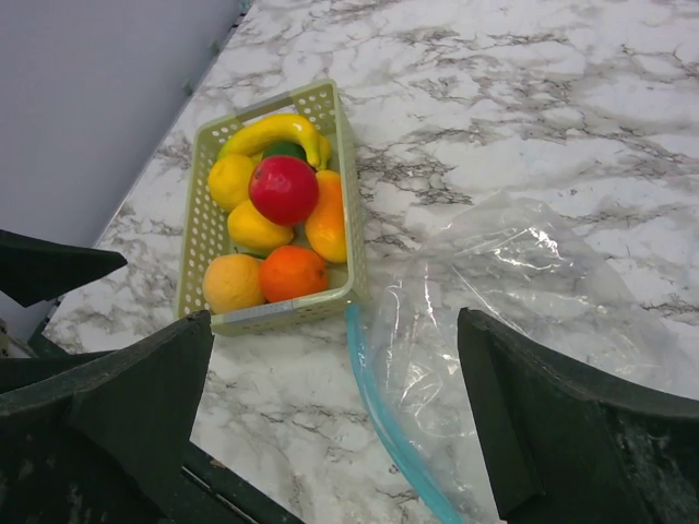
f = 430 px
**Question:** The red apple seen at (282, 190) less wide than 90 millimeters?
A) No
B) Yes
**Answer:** B) Yes

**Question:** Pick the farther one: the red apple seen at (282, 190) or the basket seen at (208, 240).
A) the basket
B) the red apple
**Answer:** A) the basket

